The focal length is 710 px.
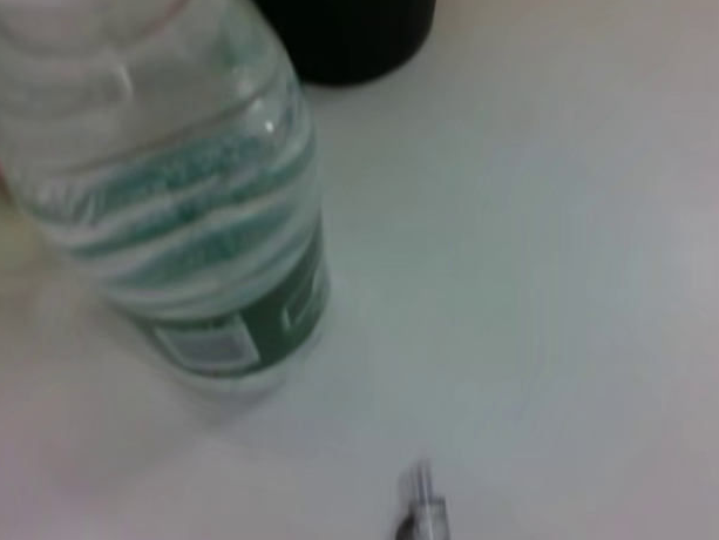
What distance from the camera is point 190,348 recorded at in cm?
17.9

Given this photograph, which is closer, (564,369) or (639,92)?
(564,369)

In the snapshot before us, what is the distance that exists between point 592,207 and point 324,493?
0.14m

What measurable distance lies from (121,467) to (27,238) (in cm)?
9.0

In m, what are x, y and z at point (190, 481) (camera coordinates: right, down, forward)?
(-0.052, 0.065, 0.221)

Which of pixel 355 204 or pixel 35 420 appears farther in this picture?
pixel 355 204

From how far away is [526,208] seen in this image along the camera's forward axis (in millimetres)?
259

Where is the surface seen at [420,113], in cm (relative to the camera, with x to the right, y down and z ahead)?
(2.4, -6.1, 27.6)

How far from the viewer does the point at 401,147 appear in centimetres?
27.0

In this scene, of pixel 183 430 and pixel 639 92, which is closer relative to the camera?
pixel 183 430

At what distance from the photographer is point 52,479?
0.725 ft

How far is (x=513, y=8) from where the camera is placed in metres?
0.30

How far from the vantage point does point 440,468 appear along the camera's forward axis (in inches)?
8.73

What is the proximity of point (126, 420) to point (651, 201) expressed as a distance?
0.20 meters

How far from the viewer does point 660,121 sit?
275 mm

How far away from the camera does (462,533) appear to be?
21.4cm

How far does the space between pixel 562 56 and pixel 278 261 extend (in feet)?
0.59

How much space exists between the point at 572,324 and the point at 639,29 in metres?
0.13

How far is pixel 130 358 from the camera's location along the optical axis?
0.24 metres

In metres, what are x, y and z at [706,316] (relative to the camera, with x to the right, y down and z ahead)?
(0.116, 0.016, 0.243)
